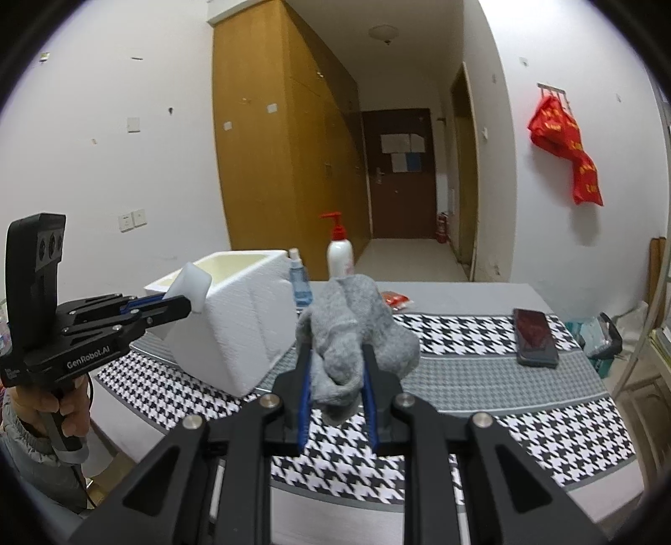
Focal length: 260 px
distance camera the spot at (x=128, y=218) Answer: 94.8 cm
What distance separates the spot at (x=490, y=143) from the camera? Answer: 128.5 cm
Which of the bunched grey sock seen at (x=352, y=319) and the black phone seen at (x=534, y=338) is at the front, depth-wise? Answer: the bunched grey sock
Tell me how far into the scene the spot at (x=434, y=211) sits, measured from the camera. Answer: 359.7 cm
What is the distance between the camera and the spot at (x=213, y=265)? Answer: 44.0 cm
